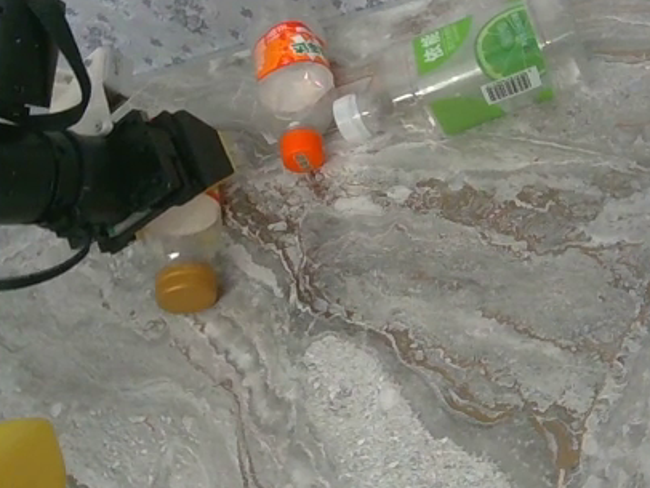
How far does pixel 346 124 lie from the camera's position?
1.340 ft

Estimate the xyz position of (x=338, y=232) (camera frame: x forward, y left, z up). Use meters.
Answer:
(0.421, -0.010, 0.008)

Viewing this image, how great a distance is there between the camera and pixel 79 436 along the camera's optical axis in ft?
1.46

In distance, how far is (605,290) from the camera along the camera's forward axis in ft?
1.03

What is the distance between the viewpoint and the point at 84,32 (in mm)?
652

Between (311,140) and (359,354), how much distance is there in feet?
0.52

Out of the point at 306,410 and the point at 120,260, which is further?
the point at 120,260

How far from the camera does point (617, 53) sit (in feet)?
1.24

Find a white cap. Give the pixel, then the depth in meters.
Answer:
(353, 114), 0.405 meters

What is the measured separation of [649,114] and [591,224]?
0.259ft

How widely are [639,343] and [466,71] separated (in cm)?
17.8

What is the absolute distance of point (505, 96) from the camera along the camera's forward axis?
37.0 centimetres

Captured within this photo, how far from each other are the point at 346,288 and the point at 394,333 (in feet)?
0.16

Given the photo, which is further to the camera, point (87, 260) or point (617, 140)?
point (87, 260)

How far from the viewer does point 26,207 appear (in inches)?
13.34

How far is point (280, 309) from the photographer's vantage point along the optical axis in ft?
1.35

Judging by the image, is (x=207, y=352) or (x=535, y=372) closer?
(x=535, y=372)

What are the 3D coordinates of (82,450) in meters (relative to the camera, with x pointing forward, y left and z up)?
(0.438, 0.163, -0.139)
